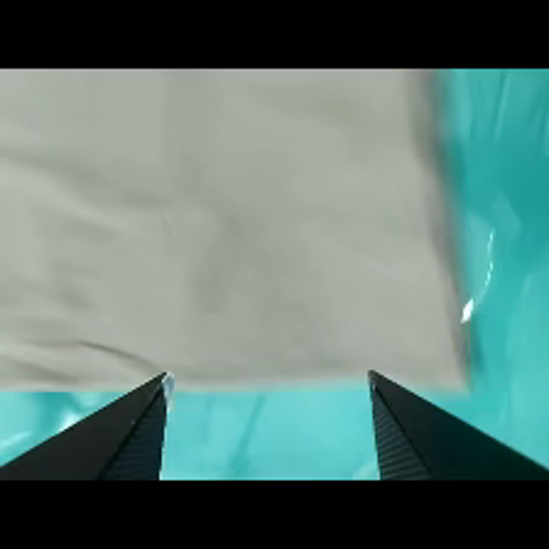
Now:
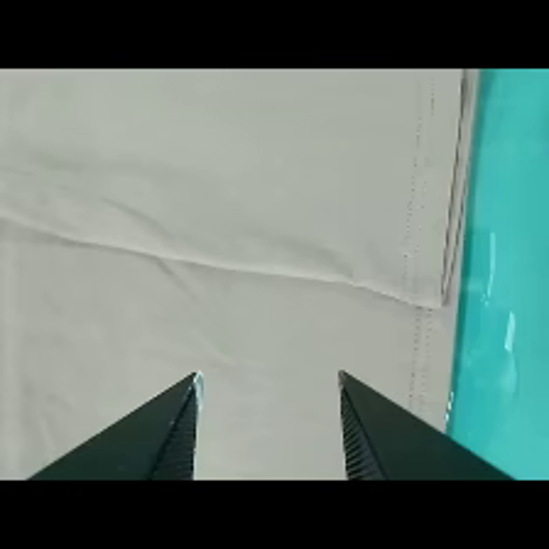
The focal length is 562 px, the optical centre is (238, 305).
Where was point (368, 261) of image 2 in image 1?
out of view
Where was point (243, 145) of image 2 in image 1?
out of view
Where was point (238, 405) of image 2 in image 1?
[82, 188]
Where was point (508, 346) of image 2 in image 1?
out of view
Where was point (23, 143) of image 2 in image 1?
out of view
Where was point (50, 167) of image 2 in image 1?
out of view
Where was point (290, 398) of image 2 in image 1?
[128, 155]
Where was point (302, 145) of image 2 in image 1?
out of view
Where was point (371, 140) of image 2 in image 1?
out of view
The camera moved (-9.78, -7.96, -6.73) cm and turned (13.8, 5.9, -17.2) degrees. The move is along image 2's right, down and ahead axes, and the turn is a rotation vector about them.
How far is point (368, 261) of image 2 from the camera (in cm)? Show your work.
Match in image 1: out of view, so can't triangulate
Depth by eye ~ 31.7 cm
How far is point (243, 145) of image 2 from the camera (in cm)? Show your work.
Match in image 1: out of view, so can't triangulate
Depth by eye ~ 33.5 cm
